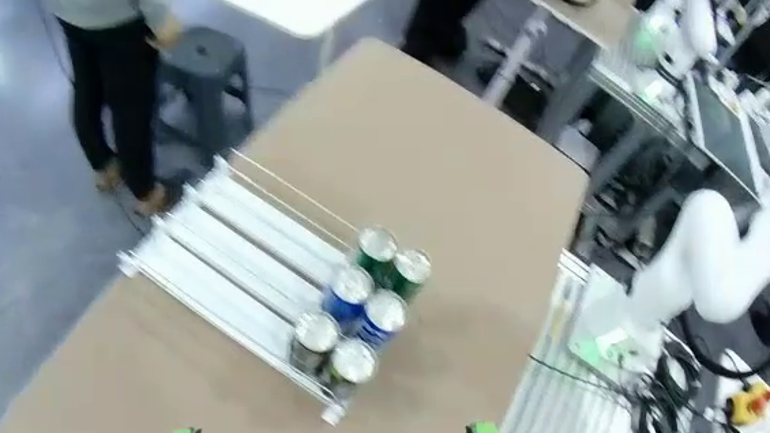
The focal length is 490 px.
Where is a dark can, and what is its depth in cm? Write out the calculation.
Position in the image: (378, 244)
Edge pixels: (355, 253), (393, 259)
Size in the image = √((393 - 355)² + (259 - 253)²) = 38 px
Real size ≈ 4.9 cm
Depth = focal length × real size / size in the image = 490 × 4.9 / 38 = 63.2 cm
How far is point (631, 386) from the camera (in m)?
0.922
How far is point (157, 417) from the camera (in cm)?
61.2
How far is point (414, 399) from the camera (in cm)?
70.0
